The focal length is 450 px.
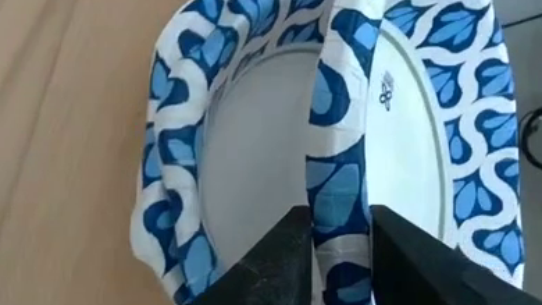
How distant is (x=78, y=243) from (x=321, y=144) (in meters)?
0.119

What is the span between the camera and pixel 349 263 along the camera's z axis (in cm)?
9.3

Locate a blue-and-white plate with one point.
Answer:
(213, 156)

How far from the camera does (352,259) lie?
93 mm

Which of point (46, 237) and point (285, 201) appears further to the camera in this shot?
point (46, 237)

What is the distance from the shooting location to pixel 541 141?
6.373 feet

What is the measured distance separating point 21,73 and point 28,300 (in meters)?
0.104

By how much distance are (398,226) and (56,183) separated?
5.16 inches

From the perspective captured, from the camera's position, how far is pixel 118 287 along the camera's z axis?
0.177 meters

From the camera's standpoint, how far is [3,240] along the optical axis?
15.9 cm

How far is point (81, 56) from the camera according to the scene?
0.180 m

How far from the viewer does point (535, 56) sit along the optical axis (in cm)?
210.4

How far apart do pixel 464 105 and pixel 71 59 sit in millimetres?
154

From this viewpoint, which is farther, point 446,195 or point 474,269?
point 446,195

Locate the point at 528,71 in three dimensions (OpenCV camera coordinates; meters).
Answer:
(1.236, -0.386, 2.055)

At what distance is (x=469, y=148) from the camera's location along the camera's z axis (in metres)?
0.169

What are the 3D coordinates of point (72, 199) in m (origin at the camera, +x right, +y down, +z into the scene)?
(-0.073, 0.018, 0.172)

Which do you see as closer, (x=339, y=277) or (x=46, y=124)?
(x=339, y=277)
